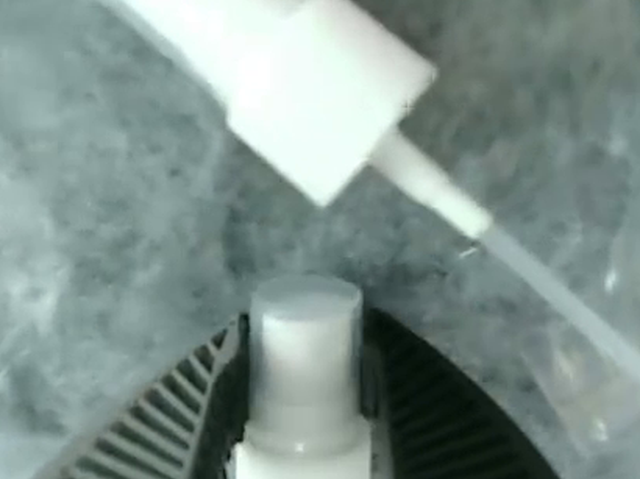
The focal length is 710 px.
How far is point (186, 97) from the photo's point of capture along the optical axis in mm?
112

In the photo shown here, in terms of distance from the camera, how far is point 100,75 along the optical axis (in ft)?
0.363

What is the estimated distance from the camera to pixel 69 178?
11.7cm

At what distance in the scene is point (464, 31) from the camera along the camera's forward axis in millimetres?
113

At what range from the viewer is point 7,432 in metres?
0.139

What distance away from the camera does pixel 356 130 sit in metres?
0.089

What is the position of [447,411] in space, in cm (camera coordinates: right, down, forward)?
(1.8, 2.5, 10.2)

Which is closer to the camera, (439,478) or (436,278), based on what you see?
(439,478)

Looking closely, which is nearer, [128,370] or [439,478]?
[439,478]

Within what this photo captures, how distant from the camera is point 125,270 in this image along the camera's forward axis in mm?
125

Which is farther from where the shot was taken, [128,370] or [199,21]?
[128,370]

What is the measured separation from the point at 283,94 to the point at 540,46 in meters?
0.048

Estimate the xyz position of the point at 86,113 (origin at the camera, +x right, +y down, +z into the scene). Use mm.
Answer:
(-37, -20, 113)

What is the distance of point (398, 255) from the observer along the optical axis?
125mm

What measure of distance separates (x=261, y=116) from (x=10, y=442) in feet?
0.301

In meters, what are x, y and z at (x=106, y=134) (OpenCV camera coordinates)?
(-0.034, -0.017, 0.115)

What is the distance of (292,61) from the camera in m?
0.088

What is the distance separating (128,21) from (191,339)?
0.057 metres

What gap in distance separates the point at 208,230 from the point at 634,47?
0.075 meters

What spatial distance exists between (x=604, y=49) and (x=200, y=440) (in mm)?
86

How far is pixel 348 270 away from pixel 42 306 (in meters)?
0.055
